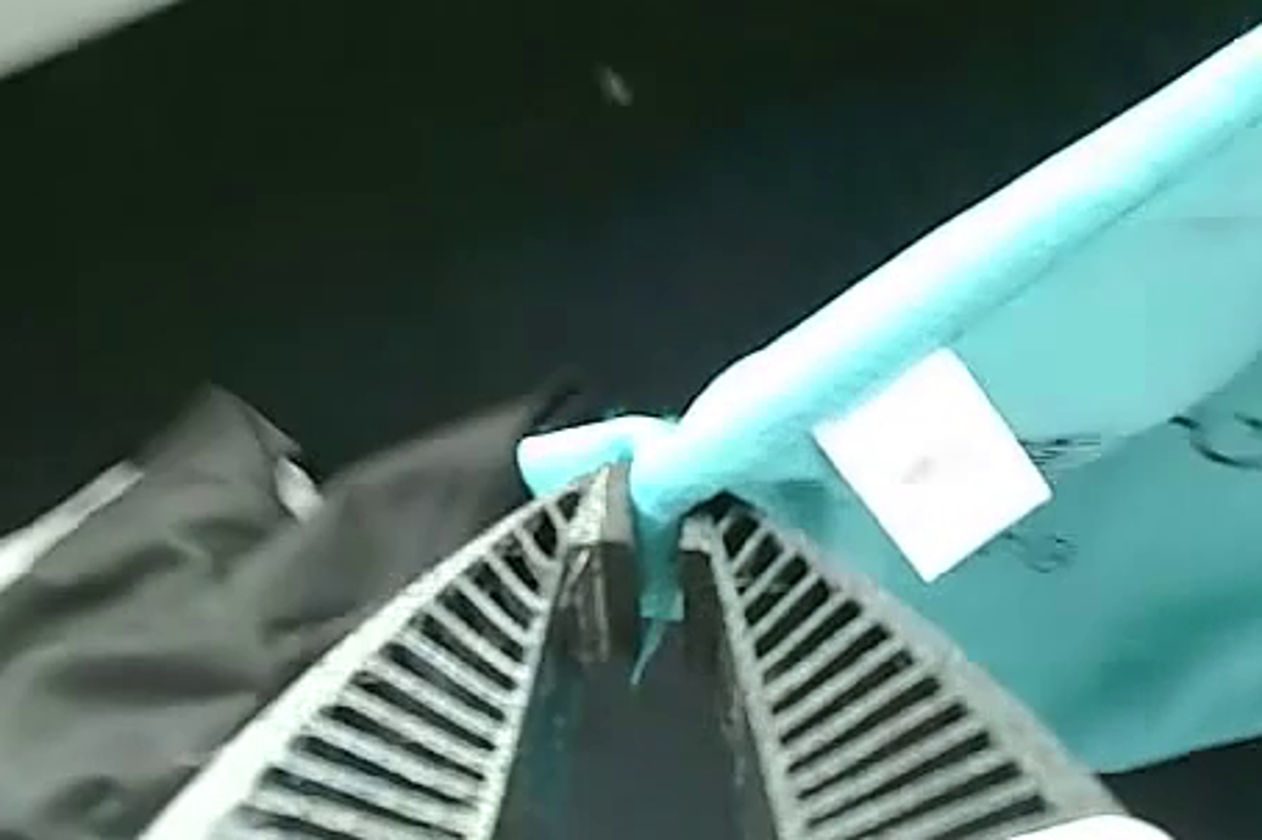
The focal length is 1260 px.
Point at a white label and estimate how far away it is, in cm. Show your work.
Position in the image: (927, 463)
Edge pixels: (882, 392), (988, 542)
Size in the image = √((988 - 882)² + (542 - 392)²) = 184 px
Physical size ≈ 1.9 cm
Distance = focal length · physical size / size in the image = 1260 · 1.9 / 184 = 13.0 cm
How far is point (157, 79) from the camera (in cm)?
54.2
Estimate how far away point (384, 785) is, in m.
0.09
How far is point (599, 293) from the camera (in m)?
0.46
